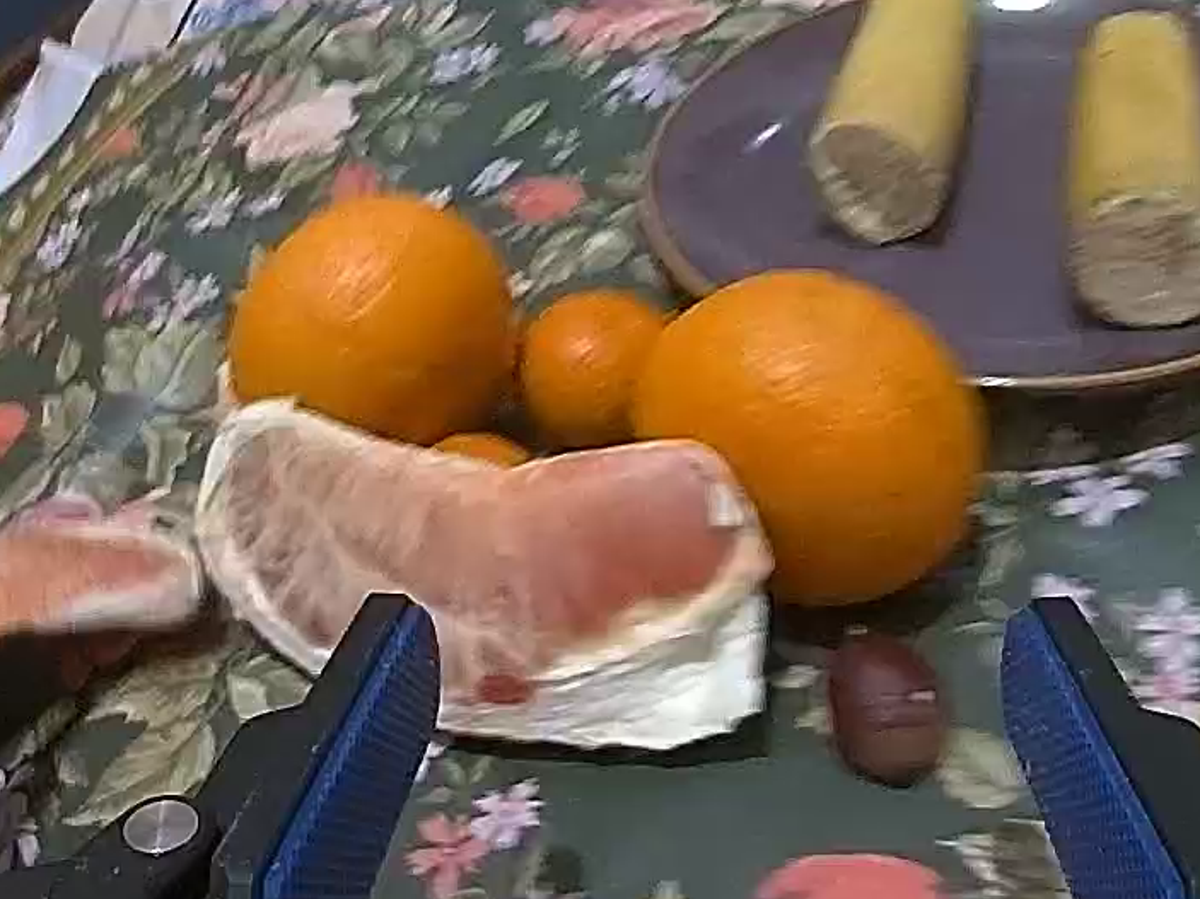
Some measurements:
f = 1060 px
(1) Camera directions only: what left/right, up/down and forward/back move takes the purple plate near (1011, 229) to the dark brown date-like fruit near (886, 707)?
Solution: 47 mm left, 91 mm down, 92 mm back
(2) As seen in the frame, should the small tangerine be carried up or down to reach the purple plate near (1011, 229)?
Solution: up
(3) Going by the photo, to move the dark brown date-like fruit near (886, 707) to where the small tangerine is, would you go right or left?
Solution: left
(4) Is the dark brown date-like fruit near (886, 707) wider than what fits between fingers that open to 30 mm? (Y/N)
Solution: N
